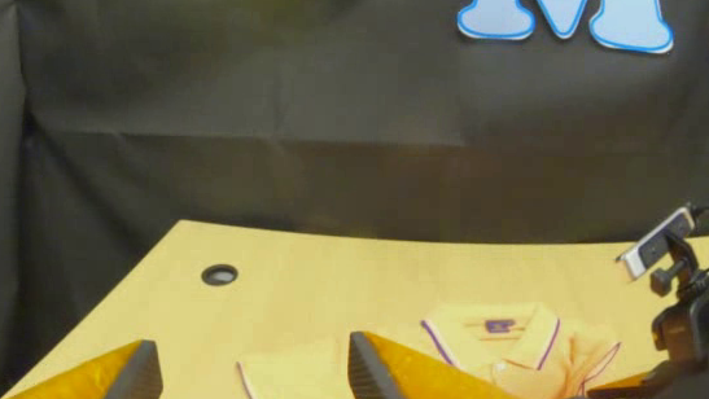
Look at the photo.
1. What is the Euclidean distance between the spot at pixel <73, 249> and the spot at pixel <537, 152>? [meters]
1.033 meters.
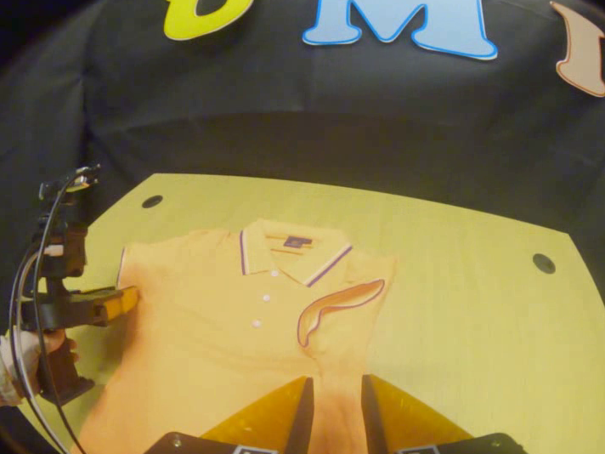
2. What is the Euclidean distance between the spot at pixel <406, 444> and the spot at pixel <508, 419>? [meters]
0.245 meters.
